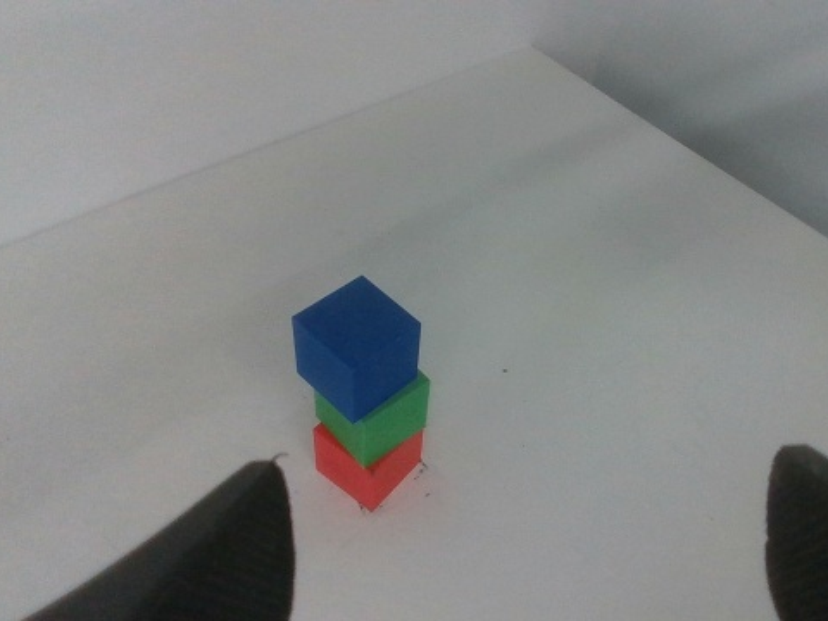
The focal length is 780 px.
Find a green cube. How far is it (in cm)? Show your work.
Location: (371, 437)
Endpoints: (332, 432), (427, 413)
Size in pixels = √((427 - 332)² + (432 - 413)²) = 97 px
Real size ≈ 5.8 cm
Distance = focal length × real size / size in pixels = 780 × 5.8 / 97 = 46.6 cm
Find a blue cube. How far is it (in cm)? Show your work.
Location: (356, 333)
Endpoints: (322, 299), (394, 394)
Size in pixels = √((394 - 322)² + (394 - 299)²) = 119 px
Real size ≈ 6.7 cm
Distance = focal length × real size / size in pixels = 780 × 6.7 / 119 = 43.9 cm
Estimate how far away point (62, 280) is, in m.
0.625
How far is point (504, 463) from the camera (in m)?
0.556
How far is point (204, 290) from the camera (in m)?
0.636
